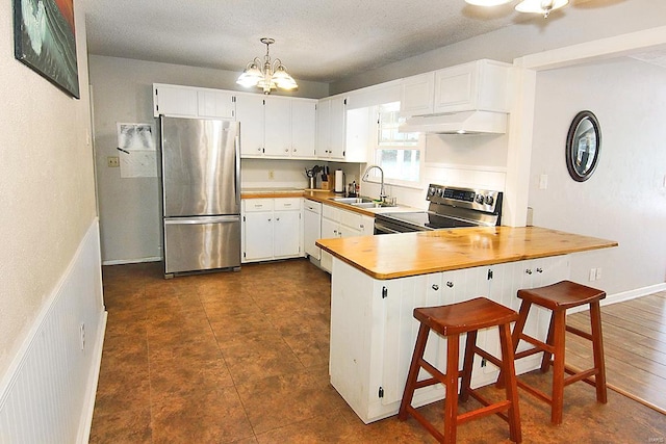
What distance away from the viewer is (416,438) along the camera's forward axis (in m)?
2.03

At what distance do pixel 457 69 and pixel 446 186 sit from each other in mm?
1036

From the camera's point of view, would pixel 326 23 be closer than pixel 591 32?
No

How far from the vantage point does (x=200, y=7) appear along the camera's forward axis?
300 centimetres

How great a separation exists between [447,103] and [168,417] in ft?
8.83

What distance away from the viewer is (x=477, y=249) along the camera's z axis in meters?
2.42

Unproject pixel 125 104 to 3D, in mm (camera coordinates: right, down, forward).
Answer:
(-2363, -1338, 4820)

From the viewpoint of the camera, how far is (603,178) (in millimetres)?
3740

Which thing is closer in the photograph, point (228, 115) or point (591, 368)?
point (591, 368)

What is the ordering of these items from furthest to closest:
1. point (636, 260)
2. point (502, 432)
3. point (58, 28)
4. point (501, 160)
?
point (636, 260)
point (501, 160)
point (502, 432)
point (58, 28)

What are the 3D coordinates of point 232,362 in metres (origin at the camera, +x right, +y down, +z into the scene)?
(-0.65, 0.91, 2.75)

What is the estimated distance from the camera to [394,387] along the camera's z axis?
2.15m

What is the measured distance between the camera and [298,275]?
4.73 meters

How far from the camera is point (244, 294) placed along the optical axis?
4043 millimetres

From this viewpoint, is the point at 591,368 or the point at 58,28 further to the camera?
the point at 591,368

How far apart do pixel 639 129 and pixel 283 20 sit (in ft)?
11.0

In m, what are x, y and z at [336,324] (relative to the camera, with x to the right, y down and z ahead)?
(0.02, 0.57, 2.35)

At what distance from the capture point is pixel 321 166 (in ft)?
19.5

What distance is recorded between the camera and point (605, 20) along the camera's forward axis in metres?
2.57

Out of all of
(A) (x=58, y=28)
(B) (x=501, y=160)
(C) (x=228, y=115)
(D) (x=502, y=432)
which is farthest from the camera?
(C) (x=228, y=115)

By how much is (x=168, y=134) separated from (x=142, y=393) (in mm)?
2731

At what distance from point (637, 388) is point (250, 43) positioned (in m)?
3.94

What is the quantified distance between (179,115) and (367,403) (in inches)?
151
